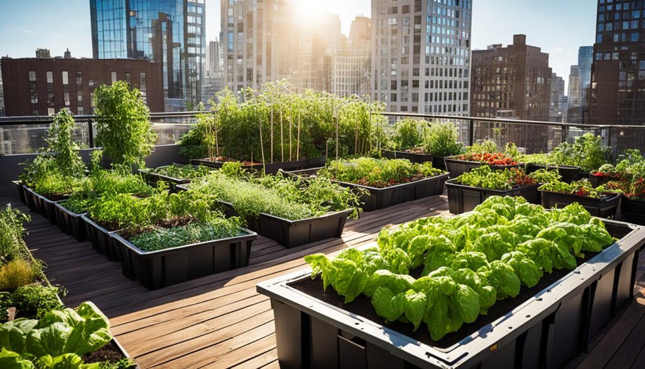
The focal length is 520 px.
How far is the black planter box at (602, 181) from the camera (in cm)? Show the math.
Opposite edges: (588, 175), (613, 179)
Physical span ≈ 34.0 cm
Span in the image = √((613 − 588)² + (179 − 175)²) = 25 px
Depth = focal length × physical span ÷ span in the image = 520 × 34.0 ÷ 25 = 707.2 cm
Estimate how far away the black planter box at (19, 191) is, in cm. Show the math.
Opposite edges: (14, 180), (26, 205)
Physical span ≈ 37.1 cm
Span in the image = √((26 − 14)² + (205 − 180)²) = 28 px
Depth = focal length × physical span ÷ span in the image = 520 × 37.1 ÷ 28 = 689.0 cm
